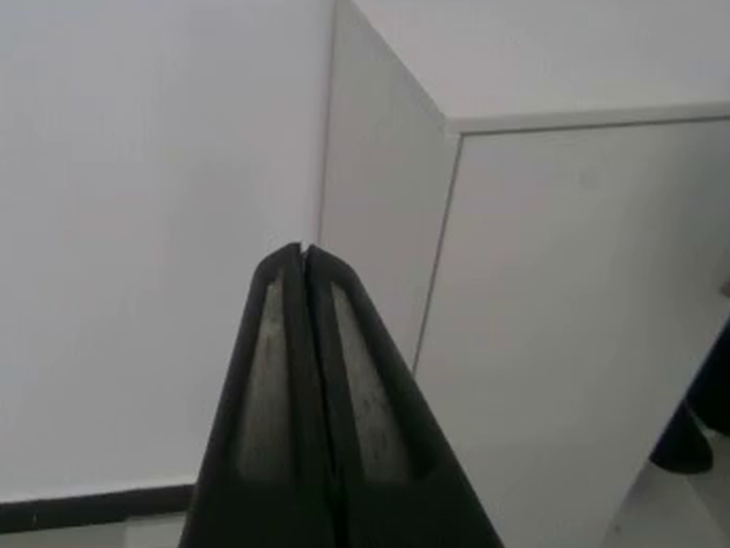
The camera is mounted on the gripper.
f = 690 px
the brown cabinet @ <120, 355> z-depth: not in the image
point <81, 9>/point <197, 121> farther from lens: point <197, 121>
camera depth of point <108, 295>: 33.3 inches
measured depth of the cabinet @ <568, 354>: 24.2 inches
